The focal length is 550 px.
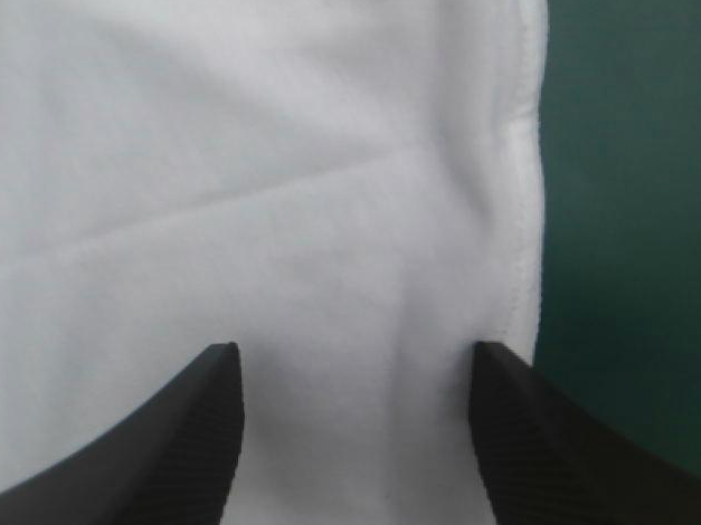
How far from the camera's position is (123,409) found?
14.6 centimetres

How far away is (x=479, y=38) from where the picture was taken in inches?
4.38

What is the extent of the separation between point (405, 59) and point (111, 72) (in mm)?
66

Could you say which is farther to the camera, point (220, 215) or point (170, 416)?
point (220, 215)

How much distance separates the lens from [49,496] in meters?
0.068

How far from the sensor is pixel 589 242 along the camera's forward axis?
12.0cm

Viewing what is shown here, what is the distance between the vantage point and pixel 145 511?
2.82 inches

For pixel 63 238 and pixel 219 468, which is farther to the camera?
pixel 63 238

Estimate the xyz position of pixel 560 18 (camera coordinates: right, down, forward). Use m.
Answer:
(0.042, -0.049, 0.109)

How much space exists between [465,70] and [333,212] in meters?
0.041

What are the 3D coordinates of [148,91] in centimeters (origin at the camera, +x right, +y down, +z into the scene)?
(-4.5, -3.9, 12.3)

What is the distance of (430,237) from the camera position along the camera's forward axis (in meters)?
0.123

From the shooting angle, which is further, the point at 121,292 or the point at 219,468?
the point at 121,292

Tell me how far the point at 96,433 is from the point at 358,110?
0.108m

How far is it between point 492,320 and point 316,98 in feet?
0.206

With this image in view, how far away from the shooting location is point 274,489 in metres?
0.145

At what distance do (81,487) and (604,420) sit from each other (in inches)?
4.32

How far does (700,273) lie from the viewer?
118 mm

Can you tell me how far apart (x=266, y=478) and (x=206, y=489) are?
0.048 meters

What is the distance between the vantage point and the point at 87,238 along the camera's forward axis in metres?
0.134

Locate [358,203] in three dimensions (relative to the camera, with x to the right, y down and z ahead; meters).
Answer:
(0.002, -0.013, 0.123)
